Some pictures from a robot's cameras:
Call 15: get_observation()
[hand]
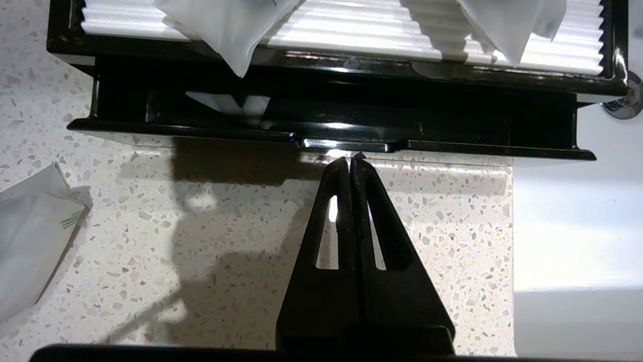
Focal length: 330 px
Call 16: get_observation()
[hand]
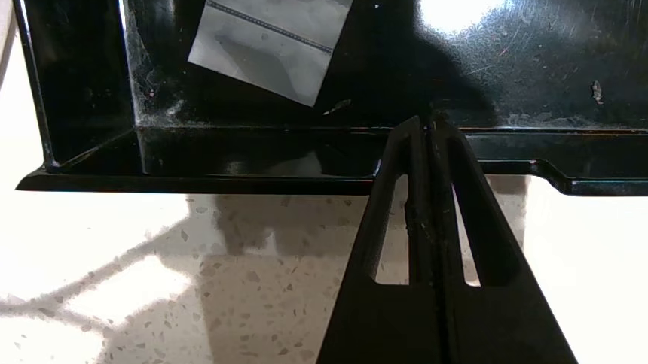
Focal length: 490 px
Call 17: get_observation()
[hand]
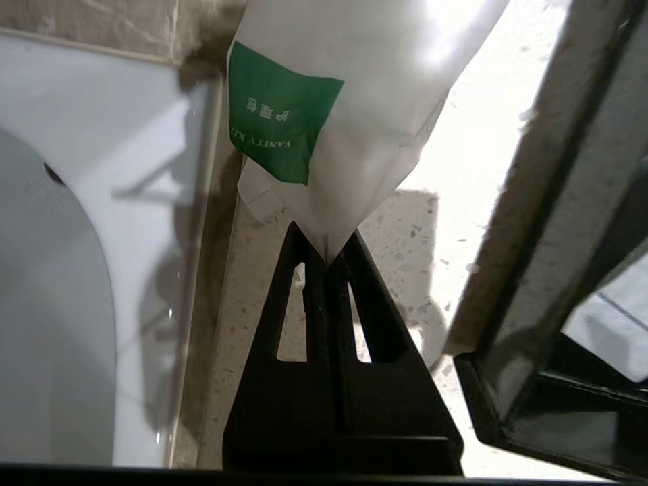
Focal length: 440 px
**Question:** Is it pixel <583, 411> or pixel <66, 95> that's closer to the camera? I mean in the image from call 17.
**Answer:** pixel <583, 411>

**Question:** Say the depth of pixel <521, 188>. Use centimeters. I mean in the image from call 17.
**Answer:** about 16.5 cm

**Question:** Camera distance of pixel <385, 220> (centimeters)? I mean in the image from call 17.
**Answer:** about 17.0 cm

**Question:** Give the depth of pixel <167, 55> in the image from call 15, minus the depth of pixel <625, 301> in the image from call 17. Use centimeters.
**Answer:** -5.1 cm

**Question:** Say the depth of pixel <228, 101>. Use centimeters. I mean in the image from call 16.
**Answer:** about 15.4 cm

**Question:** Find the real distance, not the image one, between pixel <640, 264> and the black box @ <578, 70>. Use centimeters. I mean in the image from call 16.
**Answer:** about 7.8 cm

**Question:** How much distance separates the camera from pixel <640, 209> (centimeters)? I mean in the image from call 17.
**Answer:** about 15.7 cm

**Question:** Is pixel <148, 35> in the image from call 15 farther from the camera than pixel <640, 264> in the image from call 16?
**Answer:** no

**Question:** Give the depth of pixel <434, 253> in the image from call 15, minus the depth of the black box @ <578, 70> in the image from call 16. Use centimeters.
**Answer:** 5.2 cm

